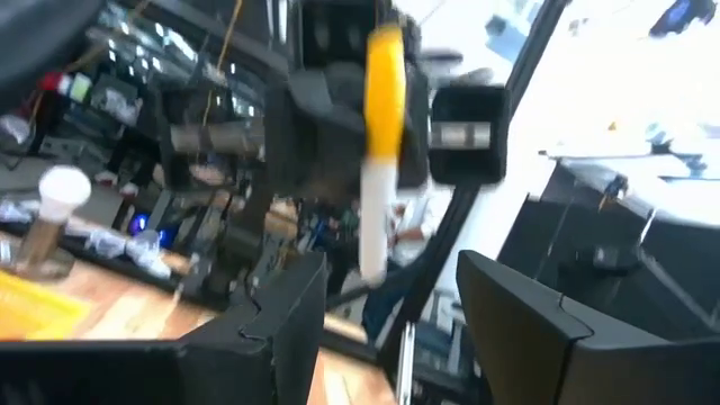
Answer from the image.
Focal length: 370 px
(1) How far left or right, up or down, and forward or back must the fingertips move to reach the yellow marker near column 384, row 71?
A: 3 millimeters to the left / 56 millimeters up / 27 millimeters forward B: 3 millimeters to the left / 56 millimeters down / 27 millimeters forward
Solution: A
